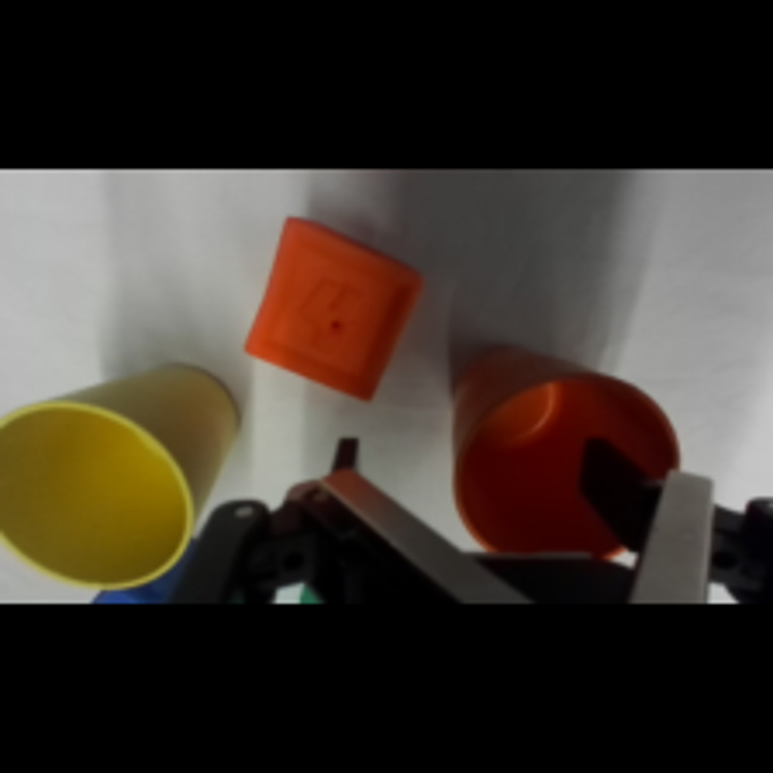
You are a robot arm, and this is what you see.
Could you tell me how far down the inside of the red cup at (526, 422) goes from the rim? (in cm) 7.8
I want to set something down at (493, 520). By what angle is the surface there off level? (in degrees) 81
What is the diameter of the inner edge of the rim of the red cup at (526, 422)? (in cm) 7.3
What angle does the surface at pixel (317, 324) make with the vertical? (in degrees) 89
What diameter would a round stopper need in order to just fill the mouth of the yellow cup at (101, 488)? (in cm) 7.4
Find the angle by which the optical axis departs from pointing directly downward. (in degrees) 18
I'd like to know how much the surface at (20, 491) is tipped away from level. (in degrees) 85
